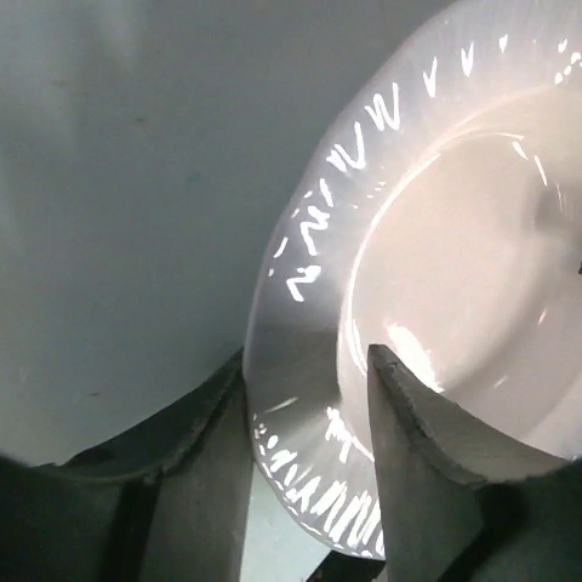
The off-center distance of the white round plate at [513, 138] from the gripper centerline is 6.6 centimeters right.
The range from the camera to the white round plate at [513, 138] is 16.6 centimeters.
